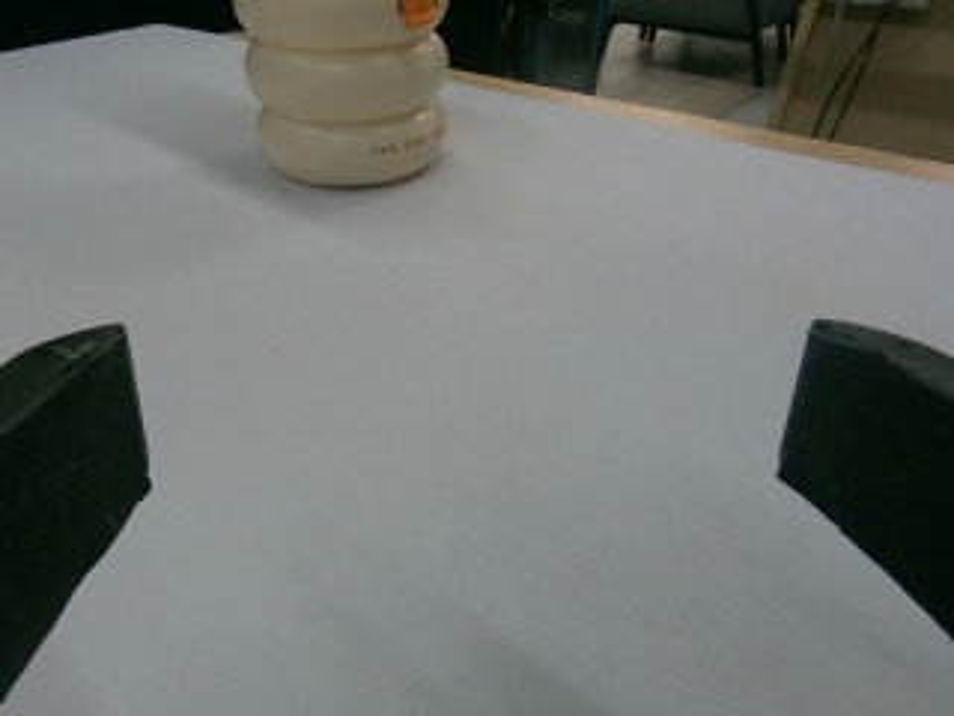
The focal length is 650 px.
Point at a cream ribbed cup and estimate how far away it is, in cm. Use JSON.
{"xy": [347, 102], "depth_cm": 30.2}
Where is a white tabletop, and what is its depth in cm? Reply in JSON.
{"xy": [502, 371], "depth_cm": 21.5}
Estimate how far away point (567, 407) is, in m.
0.20
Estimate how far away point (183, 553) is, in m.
0.16
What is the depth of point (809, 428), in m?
0.09
